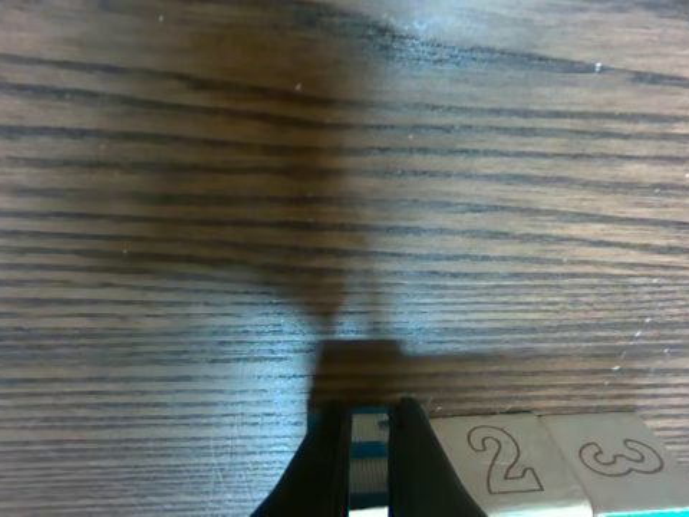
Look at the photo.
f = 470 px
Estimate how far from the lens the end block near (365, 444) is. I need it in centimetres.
About 10.3 centimetres.
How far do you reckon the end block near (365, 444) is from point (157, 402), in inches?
It's about 2.0 inches.
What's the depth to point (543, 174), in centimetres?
About 9.6 centimetres.
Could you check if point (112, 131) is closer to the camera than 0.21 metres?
yes
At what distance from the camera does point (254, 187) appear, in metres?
Somewhere near 0.094 metres.
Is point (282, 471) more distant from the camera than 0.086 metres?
yes
